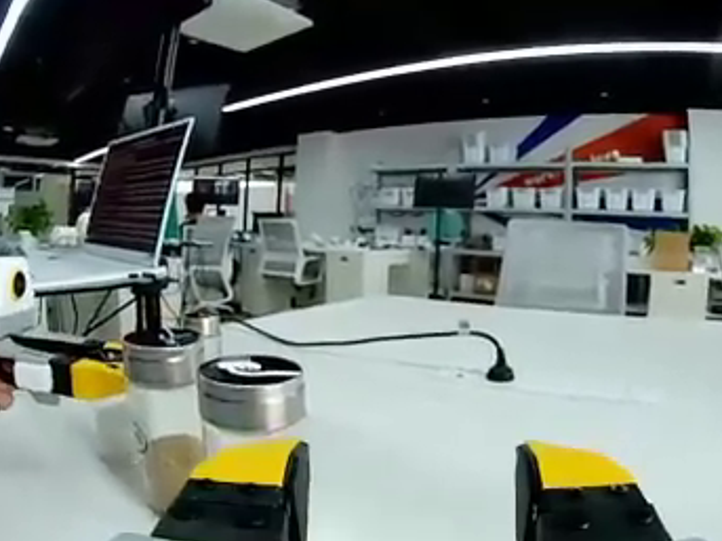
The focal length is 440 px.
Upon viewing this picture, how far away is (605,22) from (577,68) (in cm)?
107.5

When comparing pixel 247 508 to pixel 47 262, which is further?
pixel 47 262

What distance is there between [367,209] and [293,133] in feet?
4.95

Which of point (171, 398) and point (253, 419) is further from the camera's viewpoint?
point (171, 398)

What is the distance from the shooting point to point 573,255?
1.37 meters

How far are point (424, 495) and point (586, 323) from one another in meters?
0.77

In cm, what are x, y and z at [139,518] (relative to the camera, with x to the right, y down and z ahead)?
(-15.3, 16.7, 23.8)

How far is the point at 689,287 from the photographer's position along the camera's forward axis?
7.165 ft

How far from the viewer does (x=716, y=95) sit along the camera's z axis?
3.56 meters

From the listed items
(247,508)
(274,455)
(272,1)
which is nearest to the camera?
(247,508)

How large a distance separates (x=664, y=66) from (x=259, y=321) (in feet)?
15.35

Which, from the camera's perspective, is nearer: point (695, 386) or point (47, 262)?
point (695, 386)

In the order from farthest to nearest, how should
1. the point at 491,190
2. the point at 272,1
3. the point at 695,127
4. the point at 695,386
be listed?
the point at 491,190, the point at 695,127, the point at 272,1, the point at 695,386

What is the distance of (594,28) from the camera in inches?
120.75

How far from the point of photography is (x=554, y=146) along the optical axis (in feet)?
15.49

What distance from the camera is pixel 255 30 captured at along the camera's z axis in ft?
10.15

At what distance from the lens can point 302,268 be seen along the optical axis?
150.36 inches

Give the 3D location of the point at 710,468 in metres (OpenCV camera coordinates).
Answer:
(0.285, 0.175, 0.259)

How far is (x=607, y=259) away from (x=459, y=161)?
420.2cm

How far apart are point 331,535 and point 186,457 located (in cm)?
10.2

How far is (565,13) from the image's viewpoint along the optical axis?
2.95m

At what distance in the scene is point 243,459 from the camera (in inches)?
3.92

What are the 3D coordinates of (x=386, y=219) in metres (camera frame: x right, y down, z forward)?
(0.310, -0.626, 5.479)
